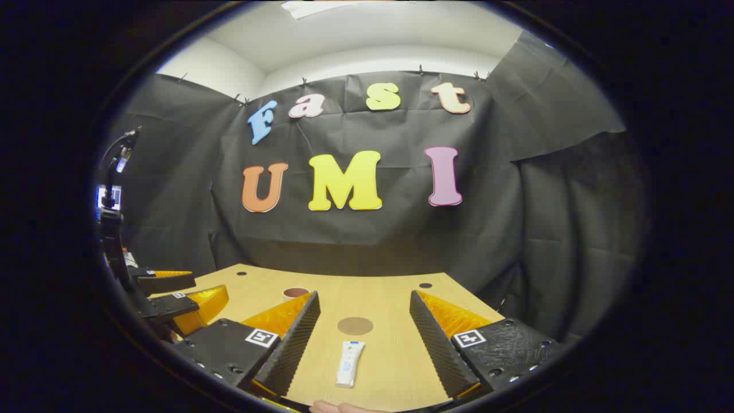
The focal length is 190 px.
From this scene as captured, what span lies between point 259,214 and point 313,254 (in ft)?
1.405

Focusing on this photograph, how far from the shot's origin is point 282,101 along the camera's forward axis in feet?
3.335

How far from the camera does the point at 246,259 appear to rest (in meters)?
0.904

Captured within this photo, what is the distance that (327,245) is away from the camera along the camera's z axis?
846 millimetres

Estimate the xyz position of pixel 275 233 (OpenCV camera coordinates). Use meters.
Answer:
(-0.498, 0.136, 0.886)

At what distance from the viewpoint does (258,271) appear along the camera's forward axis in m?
0.807

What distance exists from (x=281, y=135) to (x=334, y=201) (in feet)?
2.065

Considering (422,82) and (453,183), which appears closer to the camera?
(453,183)

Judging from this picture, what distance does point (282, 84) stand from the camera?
1.090 meters

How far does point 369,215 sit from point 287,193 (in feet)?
1.522

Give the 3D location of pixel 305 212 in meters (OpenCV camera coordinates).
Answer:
(-0.316, 0.007, 0.886)

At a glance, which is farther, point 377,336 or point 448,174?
point 448,174

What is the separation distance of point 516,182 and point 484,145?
264 millimetres

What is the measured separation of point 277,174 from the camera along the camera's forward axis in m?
0.942

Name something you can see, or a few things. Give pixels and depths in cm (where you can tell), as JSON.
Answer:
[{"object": "white toothpaste tube", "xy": [349, 355]}, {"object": "round brown coaster", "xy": [355, 326], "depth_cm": 40.0}]

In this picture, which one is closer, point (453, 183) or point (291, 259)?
point (453, 183)

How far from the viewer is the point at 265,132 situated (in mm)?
1002

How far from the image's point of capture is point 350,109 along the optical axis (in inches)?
36.66
